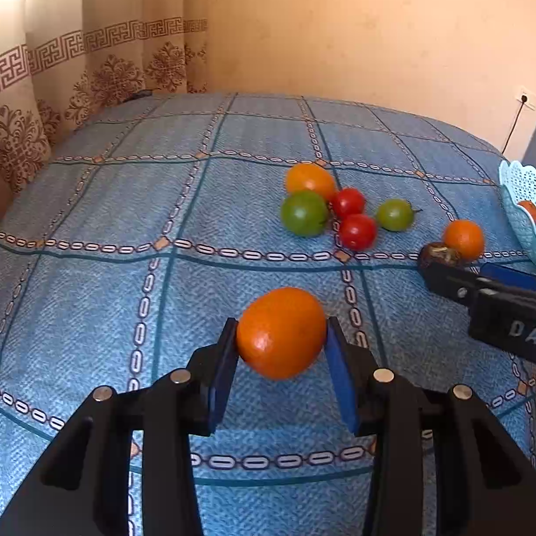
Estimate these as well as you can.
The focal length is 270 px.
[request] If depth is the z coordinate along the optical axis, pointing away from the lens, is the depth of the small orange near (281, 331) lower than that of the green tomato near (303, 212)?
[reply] yes
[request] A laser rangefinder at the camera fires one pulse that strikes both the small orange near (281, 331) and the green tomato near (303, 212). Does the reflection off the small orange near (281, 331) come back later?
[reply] no
